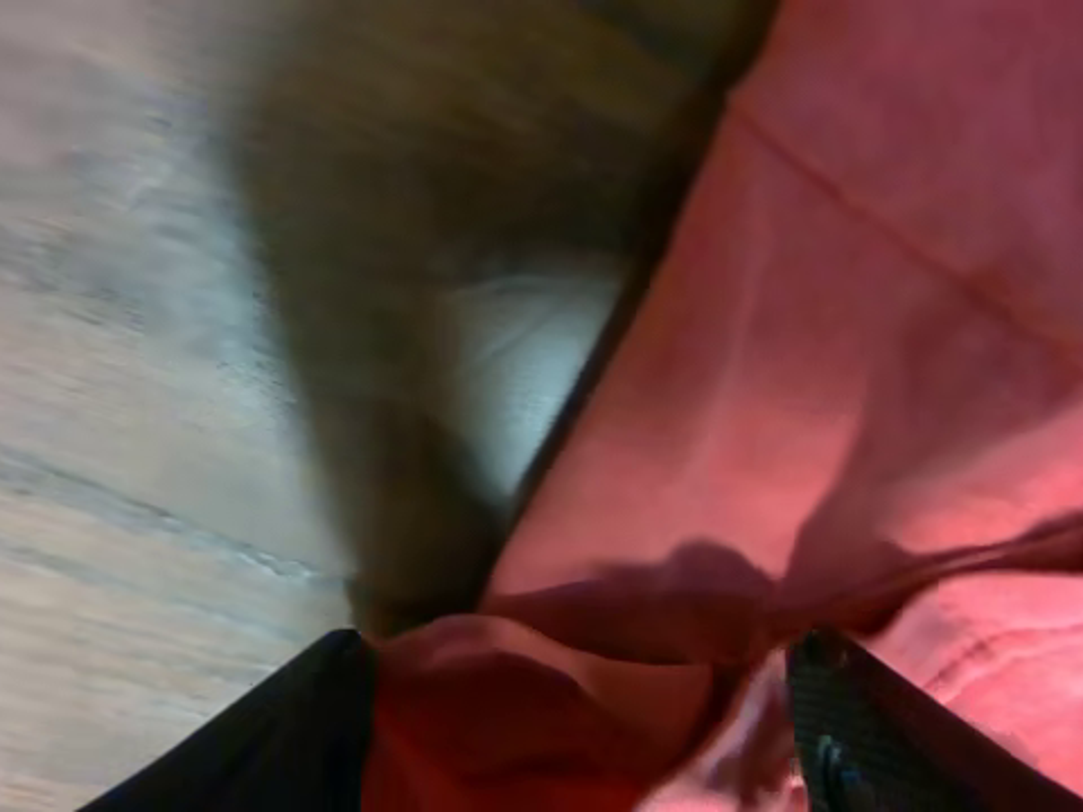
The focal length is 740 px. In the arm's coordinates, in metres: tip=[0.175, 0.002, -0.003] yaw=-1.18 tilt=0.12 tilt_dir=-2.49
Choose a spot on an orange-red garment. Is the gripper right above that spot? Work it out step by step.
Orange-red garment: at (962, 350)
Where the gripper would land: (573, 610)
Gap right in the image ≈ 0.043 m
Gap up in the image ≈ 0.042 m
Image right, in the arm's axes = (cos(yaw), sin(yaw)) = (cos(-1.18), sin(-1.18)) = (0.381, -0.925)
Image up, in the arm's axes = (-sin(yaw), cos(yaw)) = (0.925, 0.381)
Move = gap right × image right + gap up × image up = 0.043 × (0.381, -0.925) + 0.042 × (0.925, 0.381) = (0.055, -0.024) m
Target = tip + move = (0.175, 0.002) + (0.055, -0.024) = (0.230, -0.022) m
Length of the move = √(0.055² + (-0.024)²) = 0.060 m
Lined up (within 0.02 m)? 0.060 ≥ 0.02, so no
